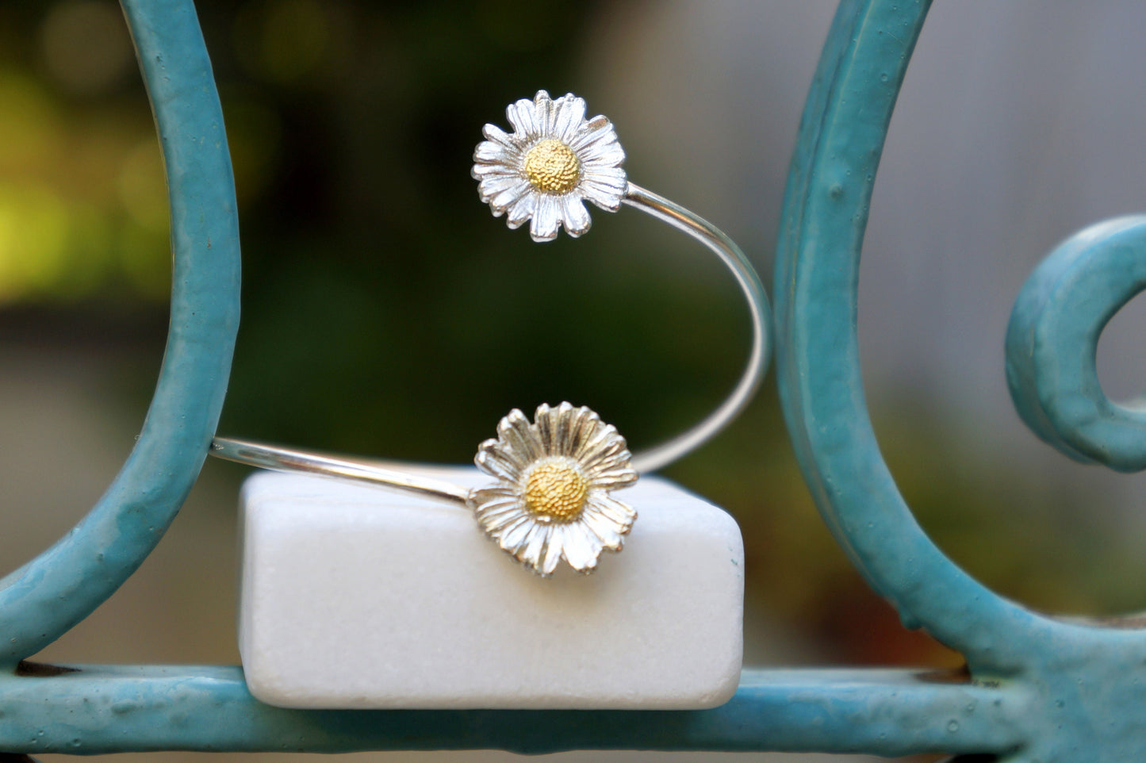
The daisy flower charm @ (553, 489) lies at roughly 6.5in from the camera.
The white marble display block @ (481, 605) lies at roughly 6.3in from the camera.
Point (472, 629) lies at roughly 6.3in from the camera.
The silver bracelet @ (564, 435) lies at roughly 6.5in from the camera.
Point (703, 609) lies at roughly 6.4in from the camera.
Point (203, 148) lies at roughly 6.2in from the camera.
